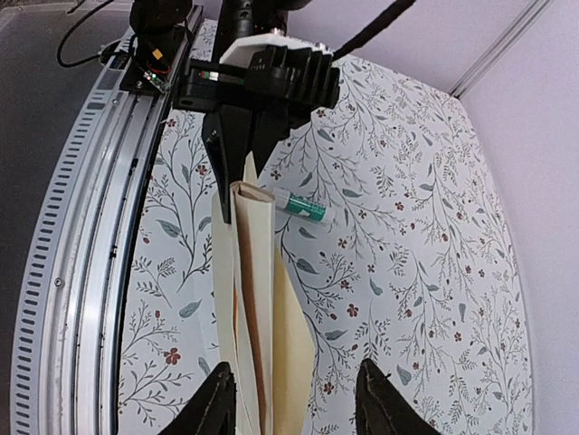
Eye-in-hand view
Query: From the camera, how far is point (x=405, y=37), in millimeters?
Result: 645
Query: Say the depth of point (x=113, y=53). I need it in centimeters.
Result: 43.6
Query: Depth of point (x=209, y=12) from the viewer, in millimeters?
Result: 577
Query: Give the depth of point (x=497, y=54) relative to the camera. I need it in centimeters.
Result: 62.0
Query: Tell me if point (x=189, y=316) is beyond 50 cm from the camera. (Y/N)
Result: N
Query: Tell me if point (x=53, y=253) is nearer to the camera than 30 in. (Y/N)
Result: Y
